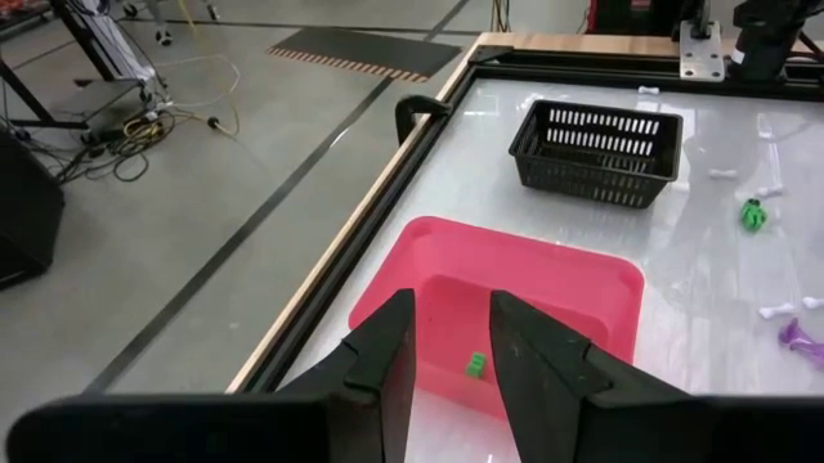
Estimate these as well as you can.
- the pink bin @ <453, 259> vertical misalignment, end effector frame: 9.2 cm down
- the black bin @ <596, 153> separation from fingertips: 43.9 cm
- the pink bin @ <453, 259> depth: 37.4 cm
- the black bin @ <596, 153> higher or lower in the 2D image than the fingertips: higher
